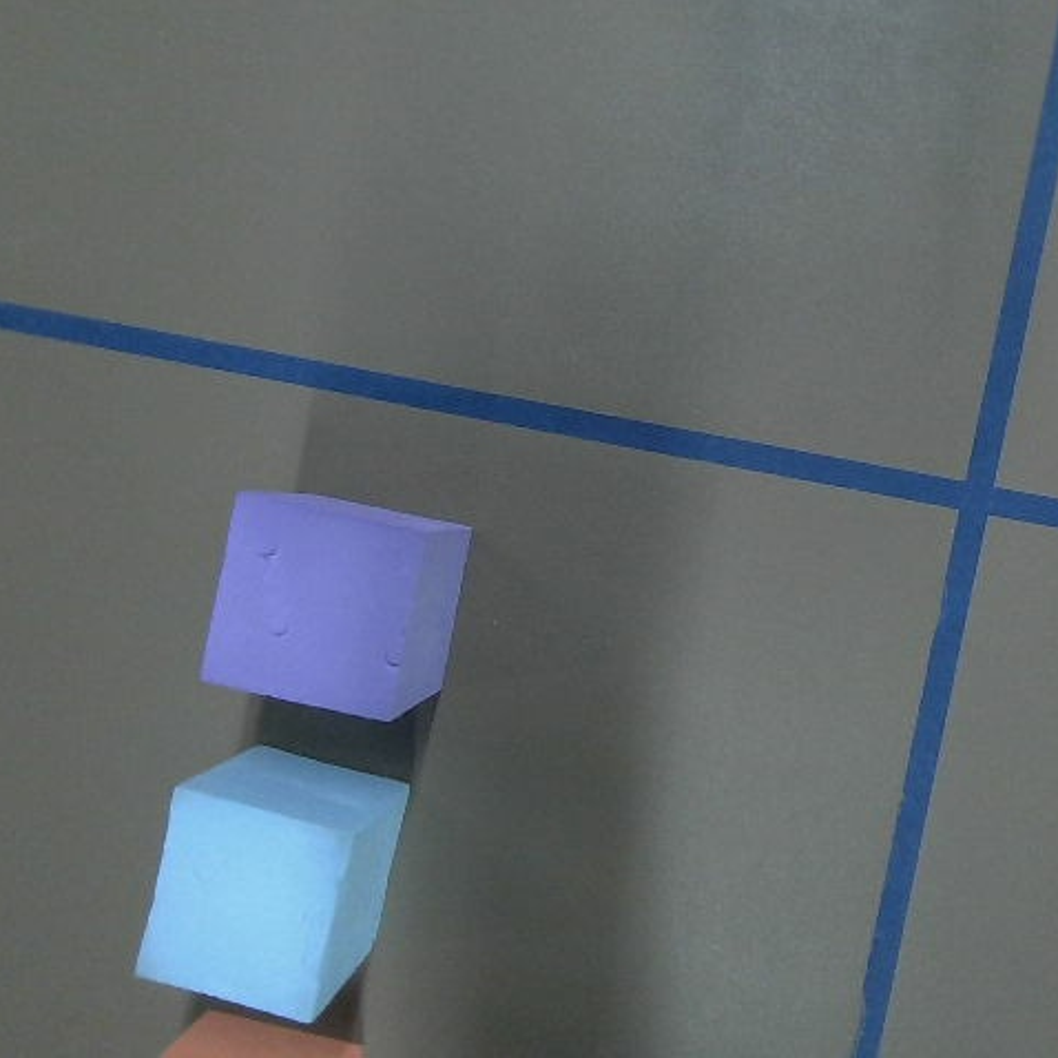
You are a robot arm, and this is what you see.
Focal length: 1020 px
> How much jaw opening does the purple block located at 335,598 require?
7.8 cm
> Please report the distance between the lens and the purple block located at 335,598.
31.2 cm
